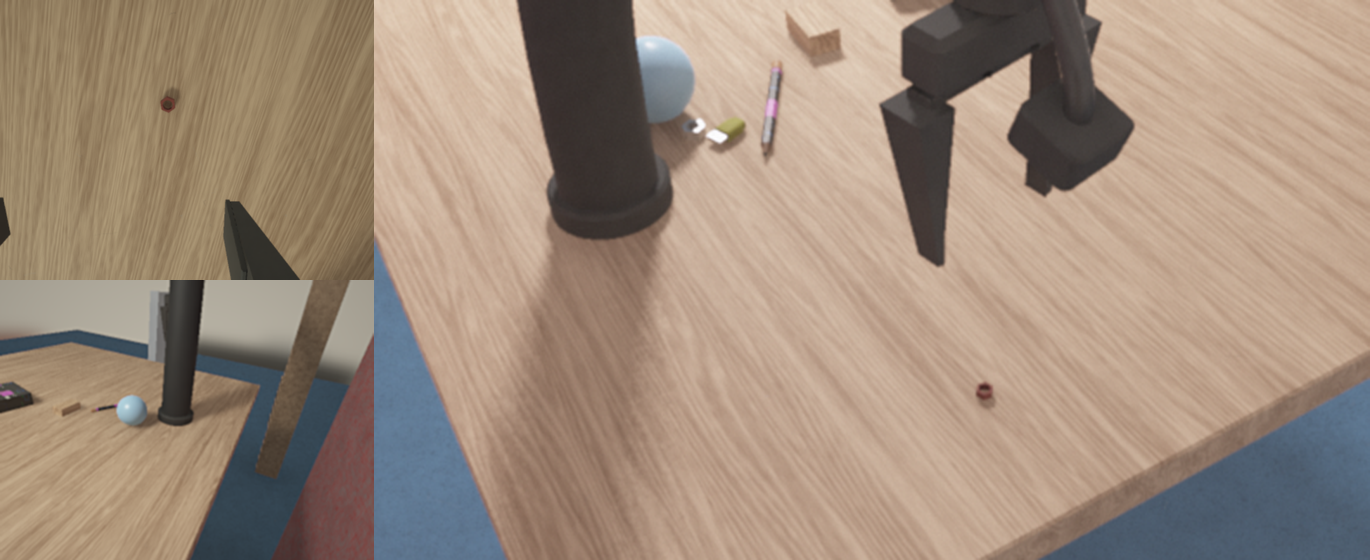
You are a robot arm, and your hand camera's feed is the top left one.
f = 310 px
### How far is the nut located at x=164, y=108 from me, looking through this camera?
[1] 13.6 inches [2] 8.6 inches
2

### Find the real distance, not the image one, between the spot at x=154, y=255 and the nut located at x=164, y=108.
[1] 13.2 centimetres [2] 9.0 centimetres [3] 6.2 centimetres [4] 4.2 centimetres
1

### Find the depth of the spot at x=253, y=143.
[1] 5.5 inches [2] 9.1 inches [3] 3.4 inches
2

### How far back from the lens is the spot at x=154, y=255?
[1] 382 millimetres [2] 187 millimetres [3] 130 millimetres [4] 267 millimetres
4

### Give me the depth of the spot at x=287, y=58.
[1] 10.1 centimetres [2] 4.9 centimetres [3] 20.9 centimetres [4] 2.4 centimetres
3

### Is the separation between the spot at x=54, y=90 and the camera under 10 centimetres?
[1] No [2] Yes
1

